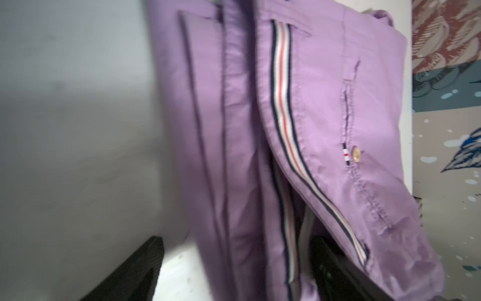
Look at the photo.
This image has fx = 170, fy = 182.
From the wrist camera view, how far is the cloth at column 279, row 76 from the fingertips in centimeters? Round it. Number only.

9

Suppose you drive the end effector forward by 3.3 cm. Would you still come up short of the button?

Yes.

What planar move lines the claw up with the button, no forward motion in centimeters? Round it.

10 to the right, 2 up

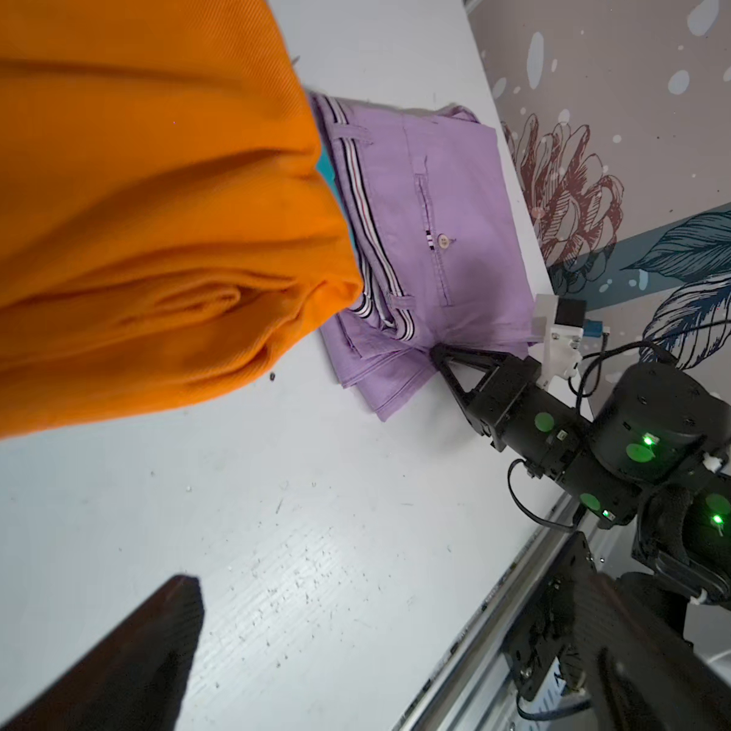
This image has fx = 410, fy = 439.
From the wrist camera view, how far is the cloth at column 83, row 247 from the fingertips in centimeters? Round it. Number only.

16

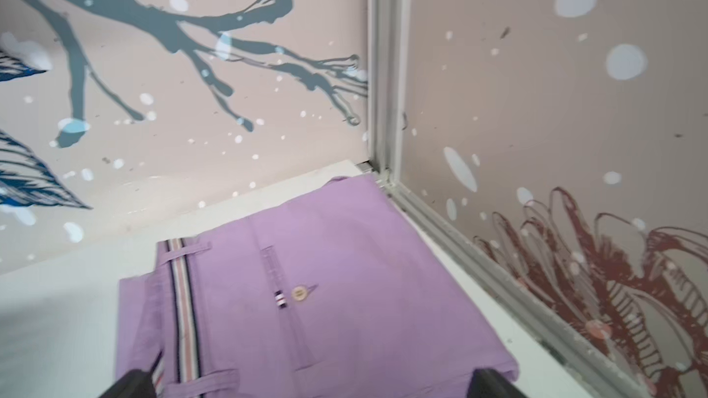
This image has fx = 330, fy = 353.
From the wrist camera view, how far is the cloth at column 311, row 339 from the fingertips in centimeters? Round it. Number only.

19

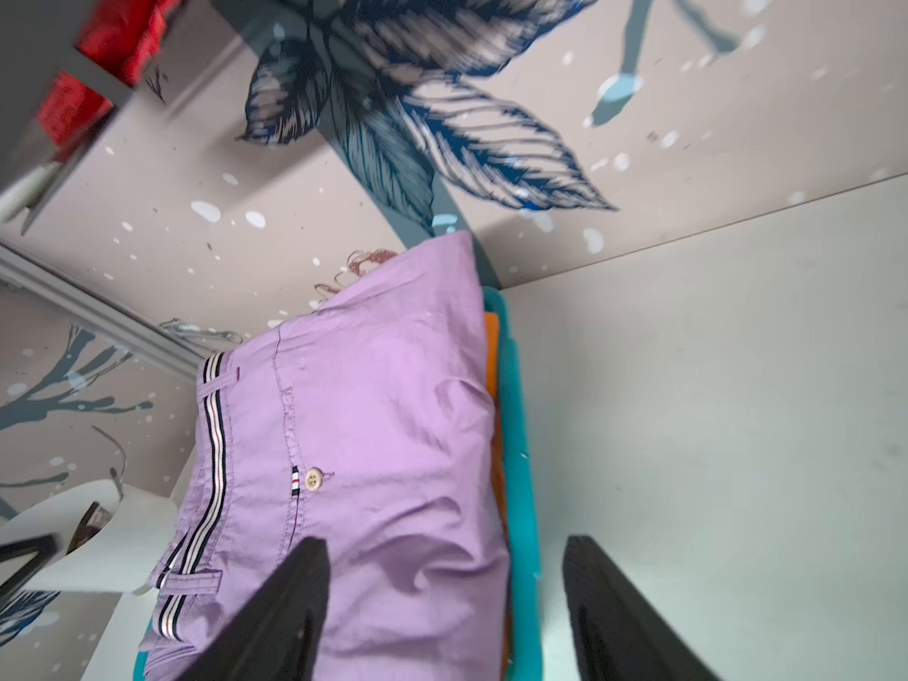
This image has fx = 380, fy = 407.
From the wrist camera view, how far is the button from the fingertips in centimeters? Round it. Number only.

21

